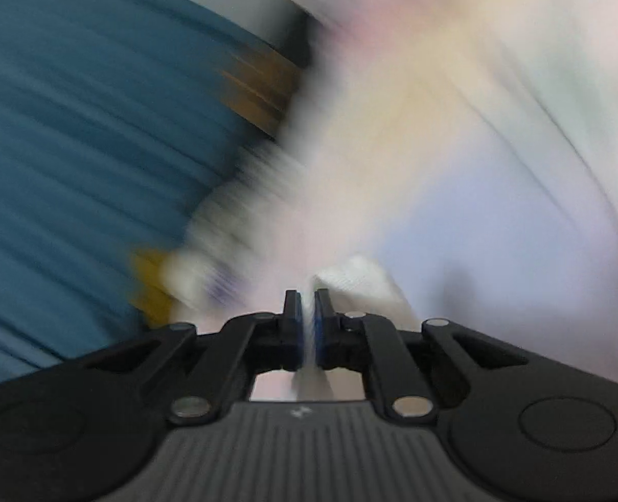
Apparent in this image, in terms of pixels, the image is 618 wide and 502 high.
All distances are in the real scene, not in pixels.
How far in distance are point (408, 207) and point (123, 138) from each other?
4.806 feet

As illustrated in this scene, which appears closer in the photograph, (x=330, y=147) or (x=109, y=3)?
(x=330, y=147)

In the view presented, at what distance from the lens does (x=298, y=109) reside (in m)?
0.910

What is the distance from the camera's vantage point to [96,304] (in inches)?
54.53

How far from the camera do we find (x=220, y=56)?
62.12 inches

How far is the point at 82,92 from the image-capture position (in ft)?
4.394

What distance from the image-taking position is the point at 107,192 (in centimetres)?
140.6

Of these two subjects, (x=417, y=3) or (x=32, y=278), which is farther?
(x=32, y=278)

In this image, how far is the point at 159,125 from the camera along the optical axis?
148.4 centimetres

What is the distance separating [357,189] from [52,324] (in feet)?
4.852

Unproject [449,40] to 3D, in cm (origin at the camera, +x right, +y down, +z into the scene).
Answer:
(13.8, -20.1, 31.3)

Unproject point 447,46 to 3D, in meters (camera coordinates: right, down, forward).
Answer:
(0.136, -0.196, 0.316)

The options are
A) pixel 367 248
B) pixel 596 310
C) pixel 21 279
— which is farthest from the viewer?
pixel 21 279

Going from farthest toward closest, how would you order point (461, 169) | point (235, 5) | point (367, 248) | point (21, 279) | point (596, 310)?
point (235, 5) > point (21, 279) > point (367, 248) > point (461, 169) > point (596, 310)

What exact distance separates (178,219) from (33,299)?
28.74 inches

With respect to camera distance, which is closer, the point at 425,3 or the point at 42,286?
the point at 425,3

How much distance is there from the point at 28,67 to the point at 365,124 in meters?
1.670

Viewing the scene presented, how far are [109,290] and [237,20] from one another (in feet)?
4.486

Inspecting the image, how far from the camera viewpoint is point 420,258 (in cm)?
28.9

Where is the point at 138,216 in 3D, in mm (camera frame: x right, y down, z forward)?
(-701, -132, 1458)

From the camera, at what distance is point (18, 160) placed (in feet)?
4.058

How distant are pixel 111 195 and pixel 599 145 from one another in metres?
1.594

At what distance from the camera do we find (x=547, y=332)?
0.594 feet
